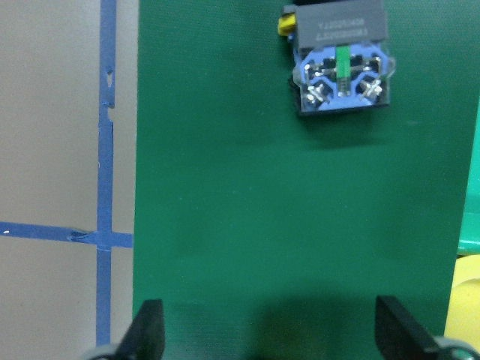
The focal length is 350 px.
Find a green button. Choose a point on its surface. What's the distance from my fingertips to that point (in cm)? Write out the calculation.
Where the fingertips would meet: pixel (267, 305), depth ≈ 16.0 cm
Green button: pixel (340, 67), depth ≈ 13.0 cm
Ahead = object depth - fingertip depth = 13.0 - 16.0 = -3.0 cm
Right of the fingertips ≈ 2.5 cm
Down from the fingertips ≈ -10.0 cm
Total distance = √(ahead² + right² + down²) = √((-3.0)² + 2.5² + (-10.0)²) = 10.7 cm
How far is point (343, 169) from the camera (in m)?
0.154
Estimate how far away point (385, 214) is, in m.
0.157
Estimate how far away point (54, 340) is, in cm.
24.9
